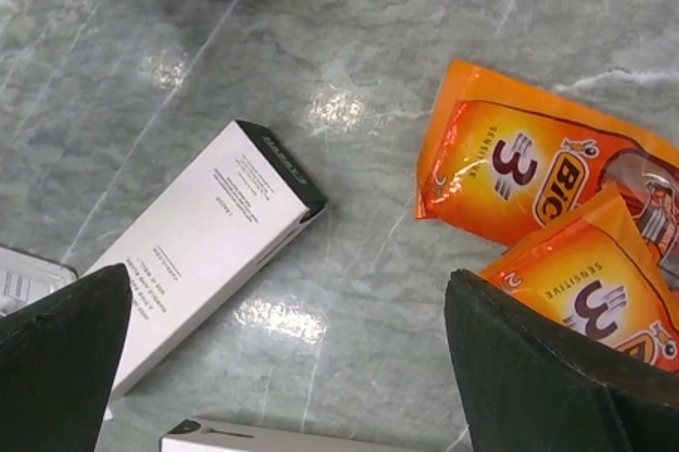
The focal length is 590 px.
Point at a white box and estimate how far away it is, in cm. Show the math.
Position in the image: (241, 203)
Edges: (143, 212), (223, 300)
Span in pixels = √((223 − 143)² + (300 − 212)²) = 119 px
Actual span ≈ 5.9 cm
Depth = focal length × actual span / span in pixels = 590 × 5.9 / 119 = 29.3 cm
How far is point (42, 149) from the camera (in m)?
0.355
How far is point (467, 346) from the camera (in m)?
0.127
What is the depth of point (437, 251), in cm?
27.8
